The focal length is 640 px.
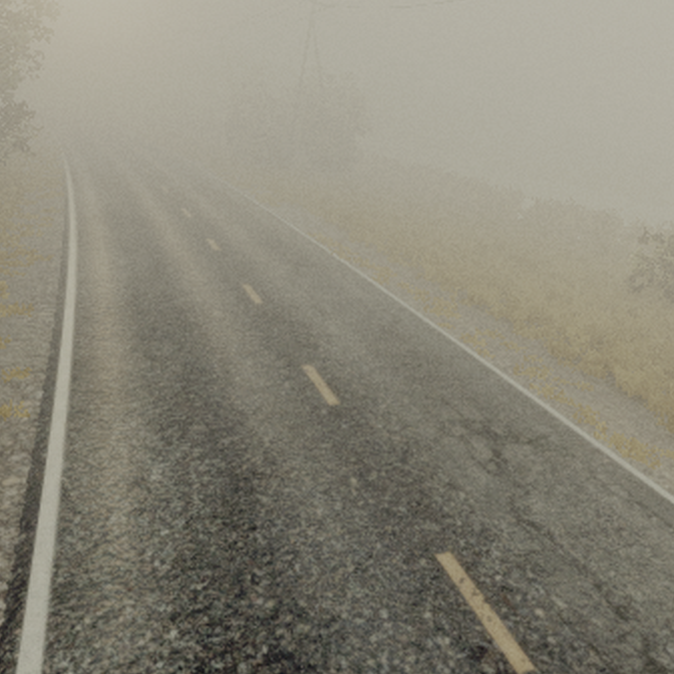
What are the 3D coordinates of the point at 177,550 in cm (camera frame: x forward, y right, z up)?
(694, -148, -200)

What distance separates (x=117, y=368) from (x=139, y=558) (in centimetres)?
463

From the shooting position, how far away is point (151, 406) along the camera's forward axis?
972 centimetres

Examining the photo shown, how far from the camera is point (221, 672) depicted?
565 centimetres

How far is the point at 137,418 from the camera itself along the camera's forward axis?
938cm

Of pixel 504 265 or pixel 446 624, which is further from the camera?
pixel 504 265

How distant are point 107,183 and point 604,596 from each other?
89.1ft

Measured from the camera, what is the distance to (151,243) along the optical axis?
18.8m

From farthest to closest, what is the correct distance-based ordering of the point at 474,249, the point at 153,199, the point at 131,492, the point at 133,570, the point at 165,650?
the point at 153,199 > the point at 474,249 > the point at 131,492 > the point at 133,570 > the point at 165,650

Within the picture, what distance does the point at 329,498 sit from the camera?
307 inches

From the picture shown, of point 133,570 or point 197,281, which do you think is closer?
point 133,570

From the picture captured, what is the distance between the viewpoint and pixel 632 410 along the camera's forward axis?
11.4m

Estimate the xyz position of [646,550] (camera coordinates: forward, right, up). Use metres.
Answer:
(7.30, 3.51, -2.37)

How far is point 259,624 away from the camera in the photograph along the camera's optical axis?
6082mm

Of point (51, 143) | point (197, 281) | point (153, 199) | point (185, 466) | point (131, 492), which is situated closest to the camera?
point (131, 492)

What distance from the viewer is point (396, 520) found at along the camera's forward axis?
7.47m

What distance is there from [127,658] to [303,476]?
9.32 ft

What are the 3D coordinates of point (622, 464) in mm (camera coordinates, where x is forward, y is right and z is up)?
(9220, 4152, -1811)

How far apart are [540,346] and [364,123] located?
3190cm

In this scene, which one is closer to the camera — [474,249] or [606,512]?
[606,512]

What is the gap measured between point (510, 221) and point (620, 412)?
71.7ft
